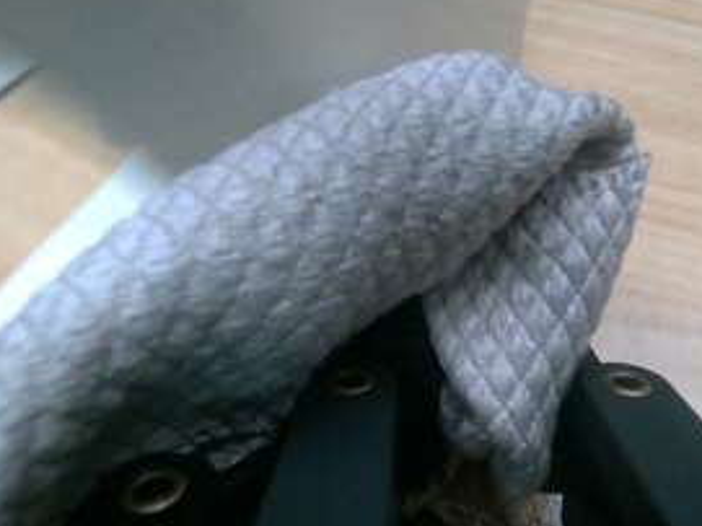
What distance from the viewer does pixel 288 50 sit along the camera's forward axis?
18.6cm

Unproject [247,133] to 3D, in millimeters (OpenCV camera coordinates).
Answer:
(-29, -37, 165)

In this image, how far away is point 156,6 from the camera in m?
0.21

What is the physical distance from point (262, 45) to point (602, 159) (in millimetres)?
140

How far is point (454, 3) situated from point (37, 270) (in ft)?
0.49

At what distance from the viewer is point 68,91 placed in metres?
0.19

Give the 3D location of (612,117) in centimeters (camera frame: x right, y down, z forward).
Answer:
(3.7, -2.0, 7.6)

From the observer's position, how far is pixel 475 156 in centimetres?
7.1

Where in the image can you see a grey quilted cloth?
(356, 250)

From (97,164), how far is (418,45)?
10.3 cm

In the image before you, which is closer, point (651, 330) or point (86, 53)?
point (651, 330)

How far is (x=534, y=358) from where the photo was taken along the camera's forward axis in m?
0.07

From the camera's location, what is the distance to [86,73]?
19.1 centimetres

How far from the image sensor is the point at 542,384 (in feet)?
0.23

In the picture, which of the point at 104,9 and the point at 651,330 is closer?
the point at 651,330

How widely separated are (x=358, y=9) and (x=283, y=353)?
0.526 feet

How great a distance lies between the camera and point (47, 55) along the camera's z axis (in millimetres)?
200

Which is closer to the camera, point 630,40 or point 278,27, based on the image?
point 630,40
